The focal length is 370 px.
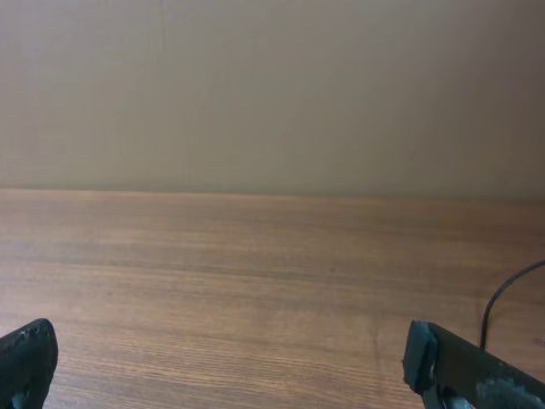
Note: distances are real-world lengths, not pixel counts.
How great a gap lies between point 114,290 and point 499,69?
59.9 centimetres

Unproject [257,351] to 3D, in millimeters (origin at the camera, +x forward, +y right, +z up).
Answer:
(330, -14, -132)

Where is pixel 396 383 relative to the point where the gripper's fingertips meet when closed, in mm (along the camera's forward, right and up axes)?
(210, 108, -109)

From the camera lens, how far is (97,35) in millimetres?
553

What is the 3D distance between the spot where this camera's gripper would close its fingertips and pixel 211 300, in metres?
0.309

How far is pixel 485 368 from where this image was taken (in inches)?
2.88

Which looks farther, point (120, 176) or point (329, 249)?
point (120, 176)

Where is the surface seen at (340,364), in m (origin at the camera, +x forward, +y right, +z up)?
(0.320, 0.057, -0.136)

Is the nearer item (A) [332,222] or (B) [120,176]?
(A) [332,222]

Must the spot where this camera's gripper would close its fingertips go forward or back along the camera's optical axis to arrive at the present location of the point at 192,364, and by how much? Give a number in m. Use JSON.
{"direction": "forward", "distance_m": 0.220}

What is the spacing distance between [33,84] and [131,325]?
1.596 feet

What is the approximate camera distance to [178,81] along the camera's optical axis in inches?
22.87

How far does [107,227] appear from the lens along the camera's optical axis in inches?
20.94

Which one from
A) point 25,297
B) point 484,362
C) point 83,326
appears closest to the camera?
point 484,362

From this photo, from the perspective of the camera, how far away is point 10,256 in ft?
1.505

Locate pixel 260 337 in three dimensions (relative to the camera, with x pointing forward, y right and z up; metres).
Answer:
(0.344, -0.012, -0.124)

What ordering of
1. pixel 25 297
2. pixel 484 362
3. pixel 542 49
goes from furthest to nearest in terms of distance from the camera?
pixel 542 49, pixel 25 297, pixel 484 362

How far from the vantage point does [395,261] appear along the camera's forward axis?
18.19 inches

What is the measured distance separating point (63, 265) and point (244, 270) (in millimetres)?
231

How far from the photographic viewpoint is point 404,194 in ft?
2.129

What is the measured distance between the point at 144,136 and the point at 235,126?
6.41 inches

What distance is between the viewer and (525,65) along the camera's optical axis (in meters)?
0.551

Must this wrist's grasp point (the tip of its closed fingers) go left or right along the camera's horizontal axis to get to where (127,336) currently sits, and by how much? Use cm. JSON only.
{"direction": "left", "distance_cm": 12.9}

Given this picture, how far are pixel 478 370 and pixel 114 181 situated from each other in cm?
68.7

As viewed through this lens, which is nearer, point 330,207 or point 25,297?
point 25,297

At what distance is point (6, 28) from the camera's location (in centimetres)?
55.3

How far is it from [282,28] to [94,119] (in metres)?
0.350
